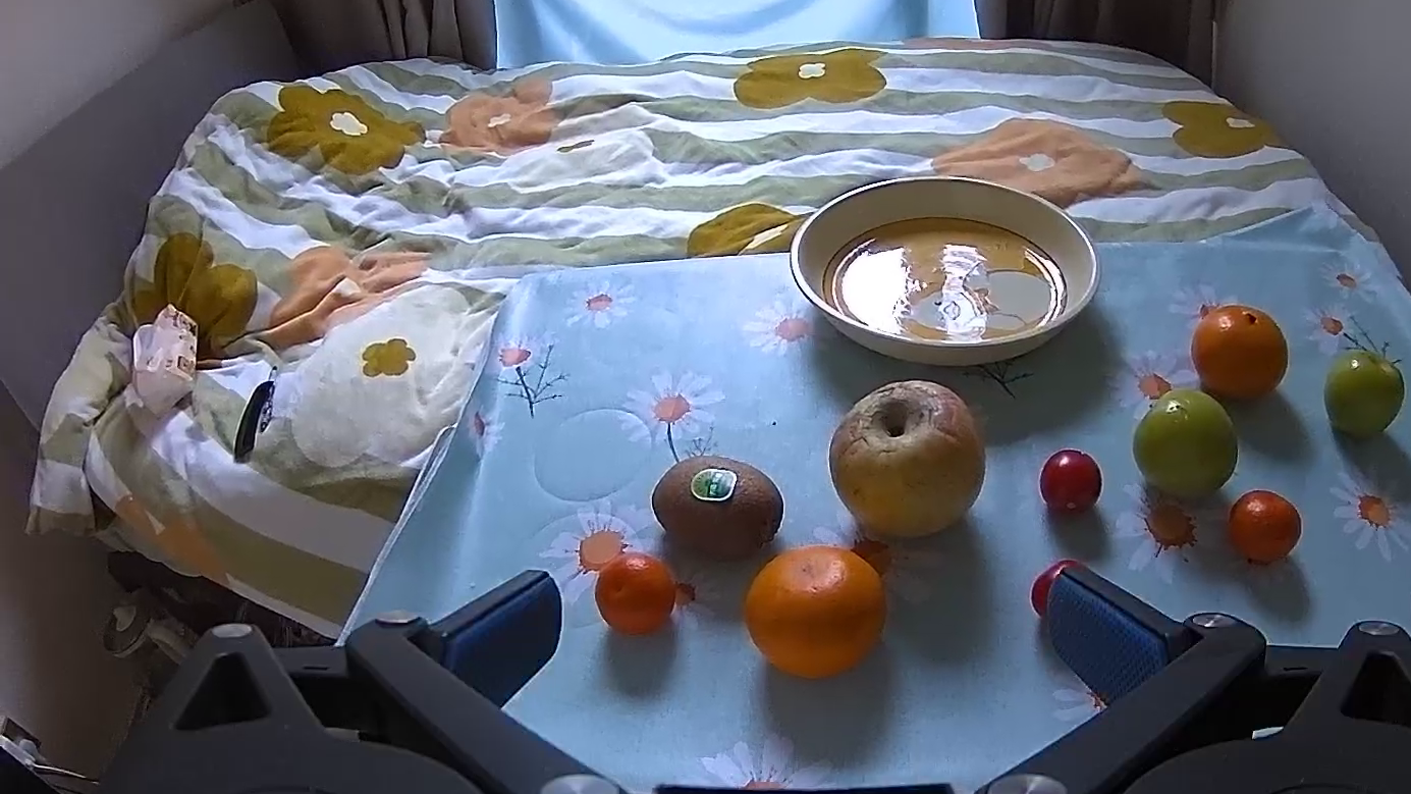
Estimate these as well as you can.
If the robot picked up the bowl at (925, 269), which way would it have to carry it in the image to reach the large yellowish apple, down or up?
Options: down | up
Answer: down
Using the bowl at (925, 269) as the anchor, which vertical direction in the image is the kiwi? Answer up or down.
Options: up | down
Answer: down
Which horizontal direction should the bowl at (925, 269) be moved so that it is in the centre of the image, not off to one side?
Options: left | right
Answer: left
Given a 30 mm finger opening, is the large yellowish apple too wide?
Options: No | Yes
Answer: Yes
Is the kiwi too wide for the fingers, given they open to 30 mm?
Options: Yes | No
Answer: Yes
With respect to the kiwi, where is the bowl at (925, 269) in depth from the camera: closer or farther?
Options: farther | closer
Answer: farther
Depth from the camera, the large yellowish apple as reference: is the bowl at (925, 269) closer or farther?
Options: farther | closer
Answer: farther
